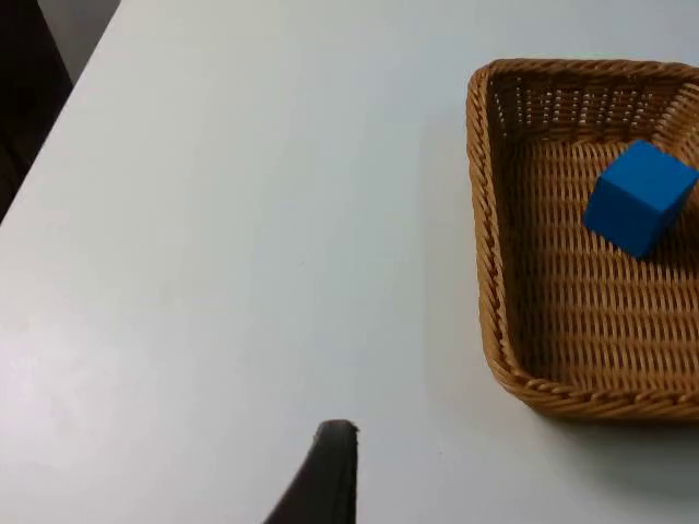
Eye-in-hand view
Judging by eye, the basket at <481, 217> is 45.4 centimetres from the camera.
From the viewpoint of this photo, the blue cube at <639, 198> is 45.7 centimetres away.
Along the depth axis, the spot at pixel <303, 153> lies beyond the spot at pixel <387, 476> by 17.6 centimetres.
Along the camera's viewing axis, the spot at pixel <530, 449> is 41.9 centimetres out.
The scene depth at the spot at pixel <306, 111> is 62.1 centimetres.
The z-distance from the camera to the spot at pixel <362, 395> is 44.4 centimetres.
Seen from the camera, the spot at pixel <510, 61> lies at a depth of 54.0 centimetres.
